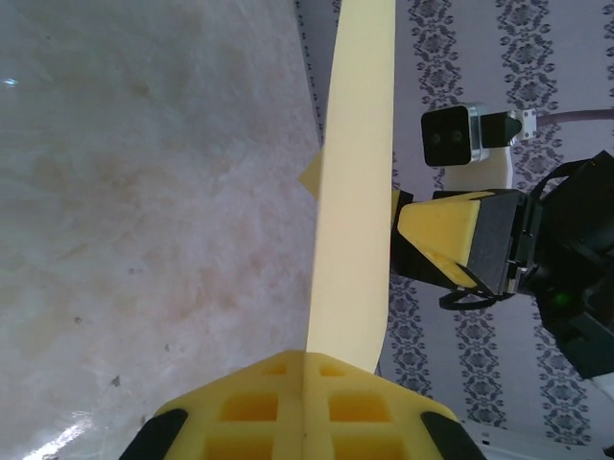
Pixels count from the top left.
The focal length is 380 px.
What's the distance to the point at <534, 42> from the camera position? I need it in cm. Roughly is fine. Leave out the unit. 60
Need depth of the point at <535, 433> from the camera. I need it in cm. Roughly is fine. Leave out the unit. 71
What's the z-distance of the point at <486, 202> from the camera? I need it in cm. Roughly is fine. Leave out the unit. 18
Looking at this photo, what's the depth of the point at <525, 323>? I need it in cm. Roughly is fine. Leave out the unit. 68
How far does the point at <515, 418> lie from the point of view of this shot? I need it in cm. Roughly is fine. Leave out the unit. 72
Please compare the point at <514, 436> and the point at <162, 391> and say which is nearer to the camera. point at <162, 391>
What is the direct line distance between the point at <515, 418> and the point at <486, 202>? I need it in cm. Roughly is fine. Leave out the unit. 74
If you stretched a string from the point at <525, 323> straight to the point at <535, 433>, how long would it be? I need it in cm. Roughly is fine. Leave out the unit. 23
